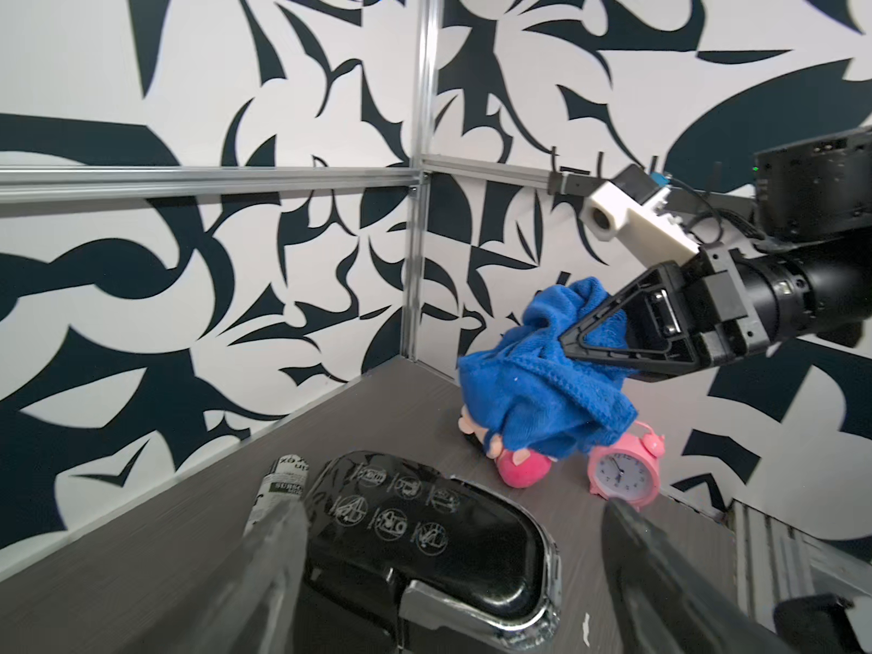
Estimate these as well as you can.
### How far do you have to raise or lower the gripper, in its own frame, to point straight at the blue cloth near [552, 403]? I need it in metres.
0.048 down

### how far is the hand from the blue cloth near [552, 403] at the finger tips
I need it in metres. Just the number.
0.130

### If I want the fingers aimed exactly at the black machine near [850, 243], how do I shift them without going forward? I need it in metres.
0.256 to the right; 0.021 up

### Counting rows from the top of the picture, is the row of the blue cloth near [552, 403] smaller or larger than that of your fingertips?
smaller

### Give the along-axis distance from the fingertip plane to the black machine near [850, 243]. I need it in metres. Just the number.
0.162

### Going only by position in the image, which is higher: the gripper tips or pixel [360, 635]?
the gripper tips

